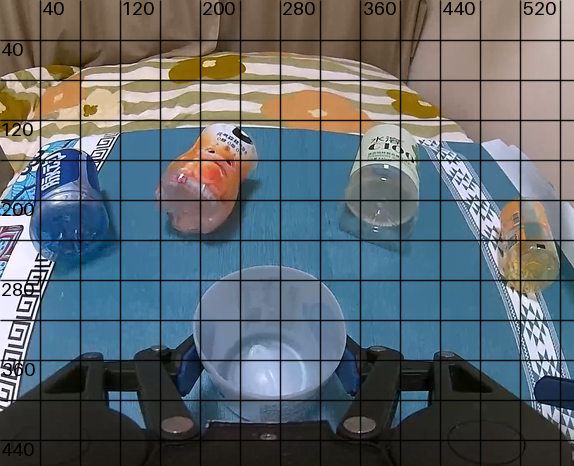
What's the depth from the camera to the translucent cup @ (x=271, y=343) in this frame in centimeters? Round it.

17 centimetres

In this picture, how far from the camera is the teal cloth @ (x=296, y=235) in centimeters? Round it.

25 centimetres

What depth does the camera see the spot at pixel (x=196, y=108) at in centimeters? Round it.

78 centimetres

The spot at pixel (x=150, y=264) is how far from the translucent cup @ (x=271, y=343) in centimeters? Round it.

11 centimetres

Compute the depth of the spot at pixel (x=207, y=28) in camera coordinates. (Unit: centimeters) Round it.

103 centimetres

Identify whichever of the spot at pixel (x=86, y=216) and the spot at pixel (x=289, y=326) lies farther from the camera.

the spot at pixel (x=86, y=216)

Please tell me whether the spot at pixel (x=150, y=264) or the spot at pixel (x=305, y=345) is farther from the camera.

the spot at pixel (x=150, y=264)

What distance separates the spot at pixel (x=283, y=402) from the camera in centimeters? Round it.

11 centimetres

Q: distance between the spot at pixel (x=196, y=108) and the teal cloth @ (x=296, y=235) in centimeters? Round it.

68 centimetres

